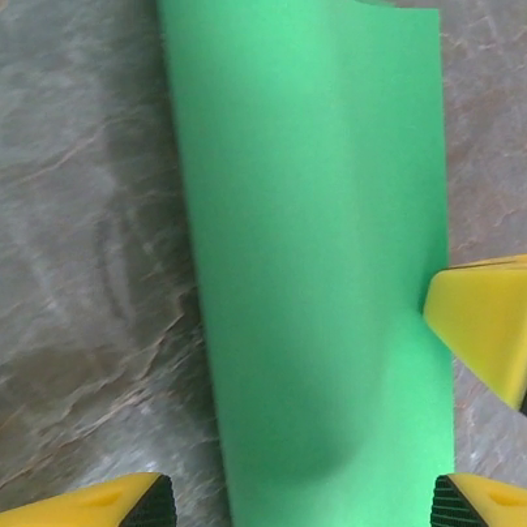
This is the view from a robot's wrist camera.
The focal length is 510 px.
Prompt: In the picture from the camera on the wrist, what's the up/down difference between the green sheet near [307, 93] and the gripper's direction line?
Response: 2.6 inches up

Prompt: How far ahead along the tool axis is the green sheet near [307, 93] from the TCP?
Response: 1.8 inches

